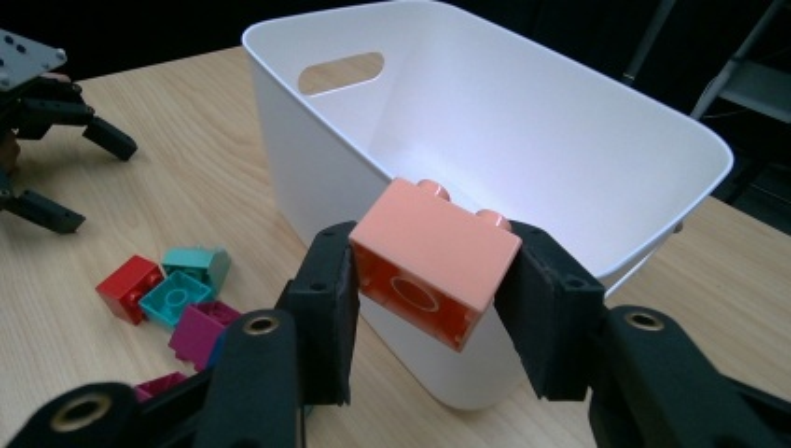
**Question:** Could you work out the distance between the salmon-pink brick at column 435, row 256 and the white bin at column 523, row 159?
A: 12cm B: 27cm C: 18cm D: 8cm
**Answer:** B

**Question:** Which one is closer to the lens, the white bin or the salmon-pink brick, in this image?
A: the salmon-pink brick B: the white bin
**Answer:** A

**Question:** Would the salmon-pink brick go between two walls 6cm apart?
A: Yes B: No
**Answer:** A

